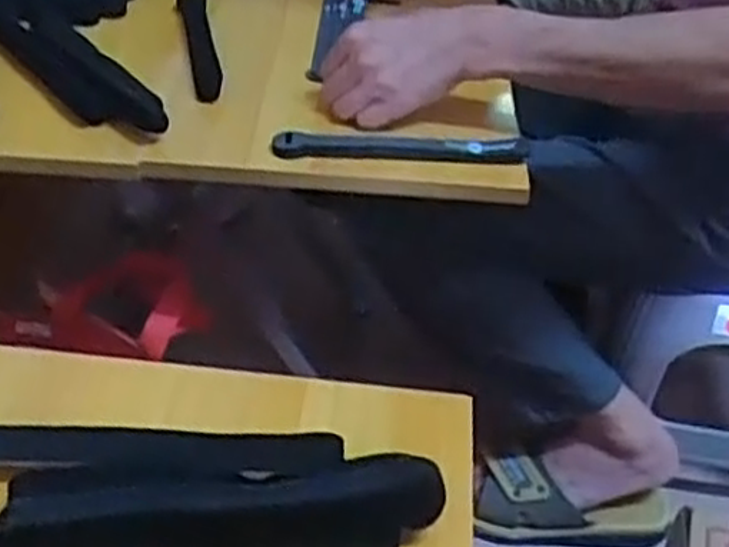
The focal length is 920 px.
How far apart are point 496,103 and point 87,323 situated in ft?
1.375

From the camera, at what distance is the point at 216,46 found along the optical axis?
2.623 feet

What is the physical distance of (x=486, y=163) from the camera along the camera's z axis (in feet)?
2.391

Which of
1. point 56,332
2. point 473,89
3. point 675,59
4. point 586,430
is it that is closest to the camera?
point 675,59

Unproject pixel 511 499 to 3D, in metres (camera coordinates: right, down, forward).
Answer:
(0.163, 0.251, 1.033)

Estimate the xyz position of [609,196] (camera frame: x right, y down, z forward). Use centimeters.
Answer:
(24.7, -7.8, 92.1)

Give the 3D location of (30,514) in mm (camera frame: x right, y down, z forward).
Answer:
(-146, 106, 412)

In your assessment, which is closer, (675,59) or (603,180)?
(675,59)

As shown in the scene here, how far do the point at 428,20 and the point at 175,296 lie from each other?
38.9 centimetres

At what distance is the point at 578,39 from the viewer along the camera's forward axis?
0.721m

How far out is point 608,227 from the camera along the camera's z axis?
0.949 metres

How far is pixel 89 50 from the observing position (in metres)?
0.783

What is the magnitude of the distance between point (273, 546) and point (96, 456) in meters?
0.097

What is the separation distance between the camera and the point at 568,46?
715 mm

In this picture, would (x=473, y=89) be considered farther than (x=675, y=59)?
Yes

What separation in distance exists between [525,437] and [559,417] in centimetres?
5.2

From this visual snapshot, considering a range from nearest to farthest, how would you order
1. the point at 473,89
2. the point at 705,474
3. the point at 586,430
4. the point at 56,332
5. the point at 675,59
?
the point at 675,59, the point at 473,89, the point at 56,332, the point at 586,430, the point at 705,474

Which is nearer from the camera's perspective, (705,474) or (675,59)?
(675,59)

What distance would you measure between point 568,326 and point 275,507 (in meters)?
0.643

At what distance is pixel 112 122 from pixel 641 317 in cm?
57.8

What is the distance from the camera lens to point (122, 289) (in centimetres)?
91.1

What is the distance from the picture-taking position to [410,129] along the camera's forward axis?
0.744 meters

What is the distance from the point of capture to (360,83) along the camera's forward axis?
2.408 feet
